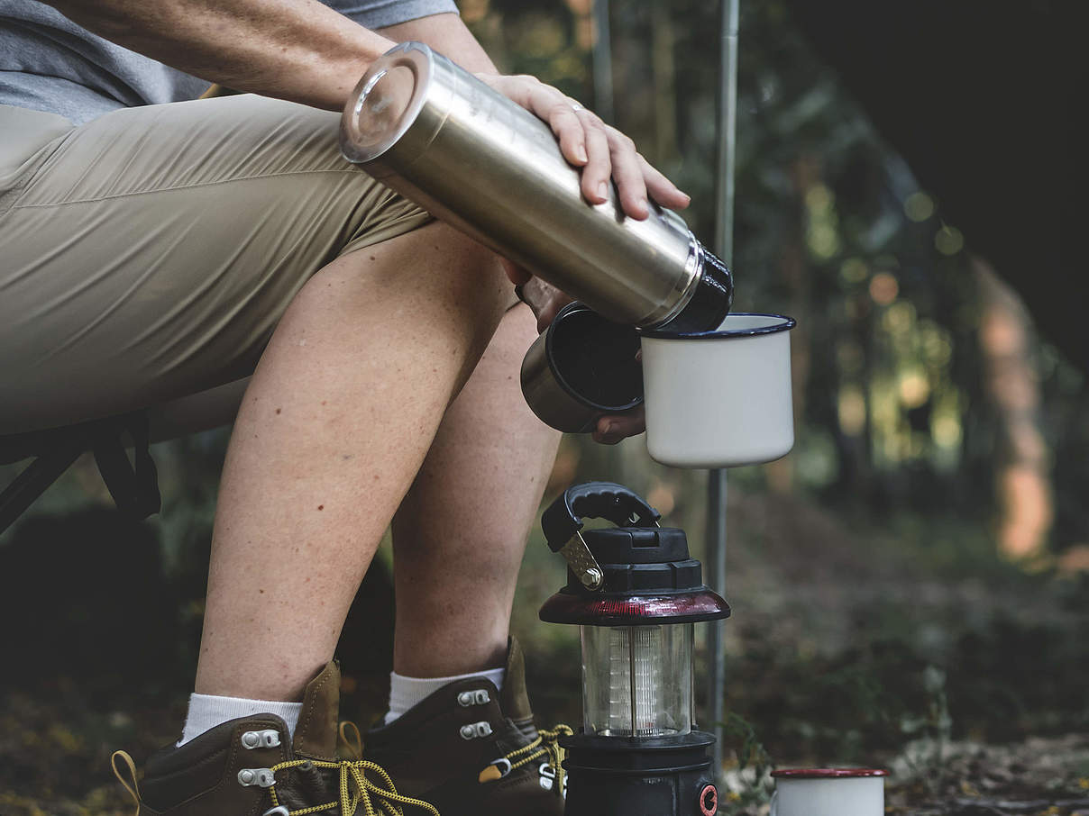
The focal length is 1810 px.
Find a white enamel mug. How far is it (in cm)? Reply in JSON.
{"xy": [720, 393], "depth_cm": 104.7}
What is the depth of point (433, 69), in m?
0.98
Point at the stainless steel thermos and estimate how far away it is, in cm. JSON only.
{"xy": [524, 193], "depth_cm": 100.7}
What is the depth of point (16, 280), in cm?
107.4
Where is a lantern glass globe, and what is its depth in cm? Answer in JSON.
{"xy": [637, 680], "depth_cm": 112.0}
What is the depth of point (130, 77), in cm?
127.5
